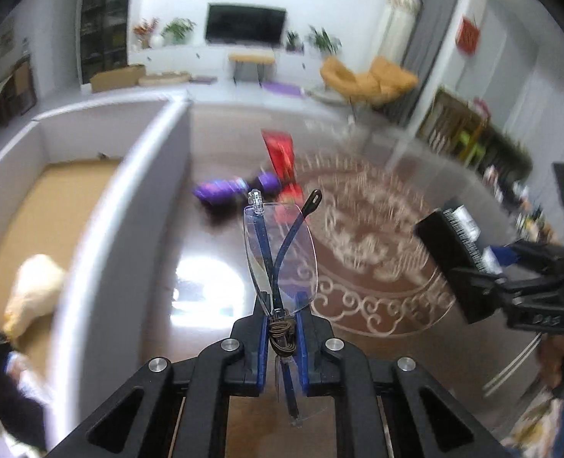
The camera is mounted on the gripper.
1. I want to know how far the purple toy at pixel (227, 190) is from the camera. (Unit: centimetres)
The camera is separated from the purple toy at pixel (227, 190) by 28.3 centimetres.
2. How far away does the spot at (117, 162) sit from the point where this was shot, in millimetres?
The spot at (117, 162) has a depth from the camera of 299 millimetres.
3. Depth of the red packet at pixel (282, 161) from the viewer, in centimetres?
In this image, the depth of the red packet at pixel (282, 161) is roughly 30.4 centimetres.
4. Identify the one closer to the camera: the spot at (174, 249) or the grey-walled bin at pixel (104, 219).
Weighing the spot at (174, 249) against the grey-walled bin at pixel (104, 219) for camera distance, the nearer is the grey-walled bin at pixel (104, 219).
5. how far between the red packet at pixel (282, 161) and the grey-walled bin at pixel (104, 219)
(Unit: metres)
A straight line from the red packet at pixel (282, 161) to the grey-walled bin at pixel (104, 219) would be 0.229 metres long.
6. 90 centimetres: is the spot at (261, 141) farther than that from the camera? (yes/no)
no
